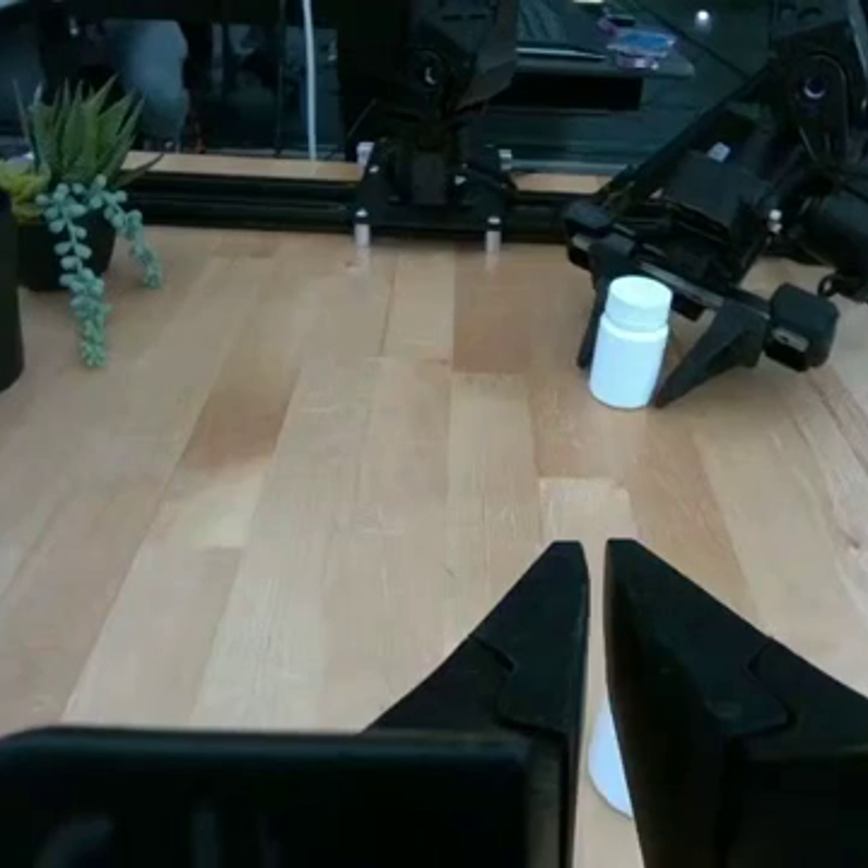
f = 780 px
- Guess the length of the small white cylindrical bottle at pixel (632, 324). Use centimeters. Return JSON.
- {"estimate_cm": 7}
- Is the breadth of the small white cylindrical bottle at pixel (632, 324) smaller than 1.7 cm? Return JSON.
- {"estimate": false}
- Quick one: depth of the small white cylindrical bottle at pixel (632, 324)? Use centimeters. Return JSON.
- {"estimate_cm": 43}
